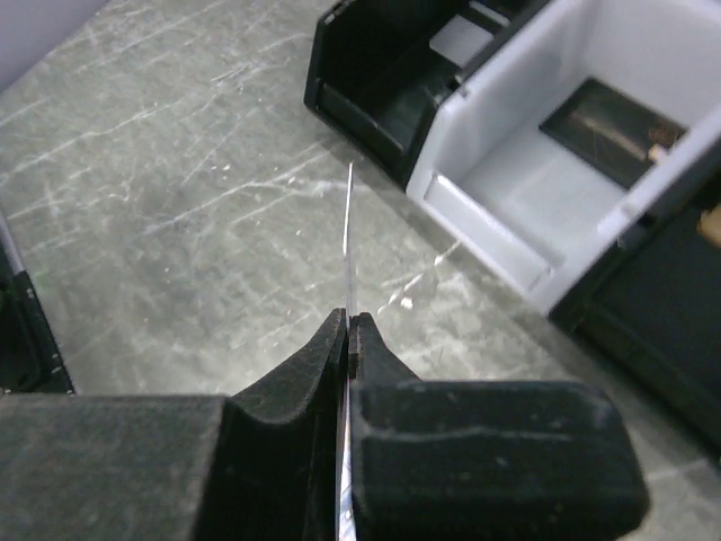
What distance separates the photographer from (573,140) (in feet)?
1.018

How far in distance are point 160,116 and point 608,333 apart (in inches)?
16.89

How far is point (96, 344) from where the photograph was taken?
1.212ft

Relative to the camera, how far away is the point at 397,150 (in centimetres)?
30.1

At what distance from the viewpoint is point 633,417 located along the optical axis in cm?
25.5

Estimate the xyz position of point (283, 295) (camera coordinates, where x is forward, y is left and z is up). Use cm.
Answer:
(33.8, 6.5, -2.2)

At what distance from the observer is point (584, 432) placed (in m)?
0.032

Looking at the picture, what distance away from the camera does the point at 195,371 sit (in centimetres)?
33.7

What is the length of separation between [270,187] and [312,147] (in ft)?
0.161

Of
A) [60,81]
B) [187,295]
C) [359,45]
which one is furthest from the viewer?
[60,81]

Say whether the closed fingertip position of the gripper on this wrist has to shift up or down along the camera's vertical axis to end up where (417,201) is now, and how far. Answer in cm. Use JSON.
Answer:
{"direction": "up", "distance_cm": 6.1}

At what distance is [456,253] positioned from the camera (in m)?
0.313

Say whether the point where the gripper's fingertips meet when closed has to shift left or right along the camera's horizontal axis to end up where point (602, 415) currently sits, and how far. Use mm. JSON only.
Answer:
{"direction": "right", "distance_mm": 21}

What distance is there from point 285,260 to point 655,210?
245 mm

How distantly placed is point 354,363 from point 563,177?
0.864 ft

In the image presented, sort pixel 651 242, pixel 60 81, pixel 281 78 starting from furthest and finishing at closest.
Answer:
pixel 60 81, pixel 281 78, pixel 651 242

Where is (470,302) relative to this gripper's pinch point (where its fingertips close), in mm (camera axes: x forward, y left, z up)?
(150, -72, -7)

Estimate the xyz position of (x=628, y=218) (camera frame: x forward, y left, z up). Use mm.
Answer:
(213, -126, 24)

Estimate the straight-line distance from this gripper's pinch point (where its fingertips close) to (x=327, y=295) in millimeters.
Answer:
181

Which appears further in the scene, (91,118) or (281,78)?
(91,118)

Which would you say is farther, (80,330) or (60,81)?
(60,81)

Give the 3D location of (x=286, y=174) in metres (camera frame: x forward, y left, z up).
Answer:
(0.371, 0.069, 0.078)

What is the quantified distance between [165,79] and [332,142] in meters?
0.214

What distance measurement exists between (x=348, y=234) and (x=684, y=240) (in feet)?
0.727

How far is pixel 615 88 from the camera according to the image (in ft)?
1.027

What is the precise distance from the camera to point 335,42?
319 mm
